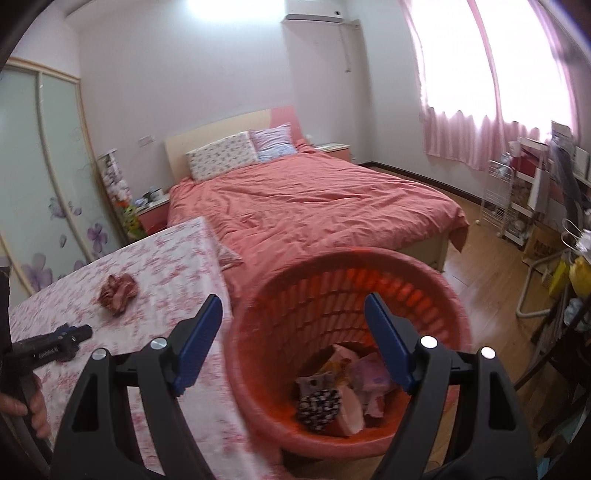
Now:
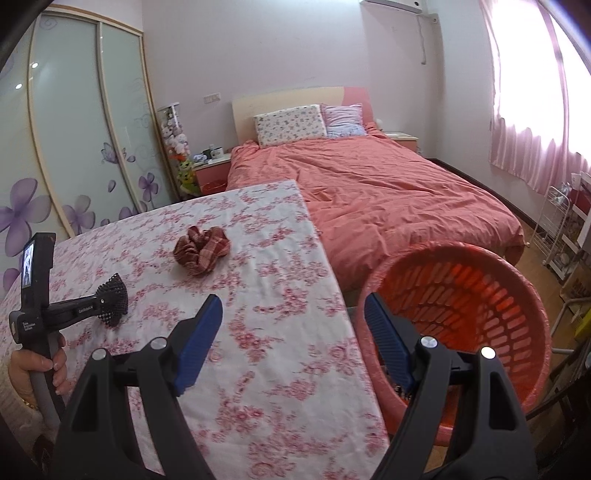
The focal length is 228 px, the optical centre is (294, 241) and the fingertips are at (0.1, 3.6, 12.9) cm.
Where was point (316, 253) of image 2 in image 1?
[199, 284]
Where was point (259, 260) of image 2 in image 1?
[157, 297]
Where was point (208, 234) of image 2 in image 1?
[121, 280]
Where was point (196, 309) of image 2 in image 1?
[114, 342]
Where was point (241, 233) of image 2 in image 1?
[149, 275]
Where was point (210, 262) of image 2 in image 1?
[121, 303]
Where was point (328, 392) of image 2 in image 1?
[194, 401]
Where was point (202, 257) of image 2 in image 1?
[115, 300]
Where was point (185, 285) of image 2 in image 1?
[109, 324]
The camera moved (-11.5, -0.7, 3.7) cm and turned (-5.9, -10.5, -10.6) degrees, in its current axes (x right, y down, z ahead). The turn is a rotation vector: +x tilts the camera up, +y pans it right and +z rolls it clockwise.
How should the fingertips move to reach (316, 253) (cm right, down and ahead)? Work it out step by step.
Match in image 1: (199, 284)
Lens distortion: too large to triangulate
Estimated depth ≈ 29.9 cm
Right of the camera = (x - centre x) * depth / focal length = (316 - 294) * 29.9 / 228 = 2.9 cm
Down from the camera = (y - centre y) * depth / focal length = (253 - 241) * 29.9 / 228 = 1.6 cm
From the fingertips = (right, down, depth) - fingertips = (2.9, 1.6, 29.9) - (0.1, 3.6, 12.9) = (2.8, -2.0, 17.0) cm
Is that point where the fingertips would close? no
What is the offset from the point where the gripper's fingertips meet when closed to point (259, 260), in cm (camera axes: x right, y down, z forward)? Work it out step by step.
Match in image 1: (157, 297)
Lens distortion: too large to triangulate
Estimated depth ≈ 30.0 cm
Right of the camera = (x - centre x) * depth / focal length = (259 - 294) * 30.0 / 228 = -4.6 cm
Down from the camera = (y - centre y) * depth / focal length = (260 - 241) * 30.0 / 228 = 2.5 cm
From the fingertips = (right, down, depth) - fingertips = (-4.6, 2.5, 30.0) - (0.1, 3.6, 12.9) = (-4.7, -1.1, 17.1) cm
Is that point where the fingertips would close? no
